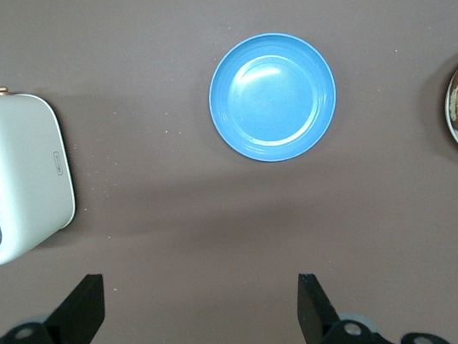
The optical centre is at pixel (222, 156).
### In centimeters, how far is the toaster from the fingertips along x, y and z, given camera axes x right, y down, z forward? Positive values mean it lies in that axis's positive direction from the fingertips.
[-25.5, -4.0, 24.3]

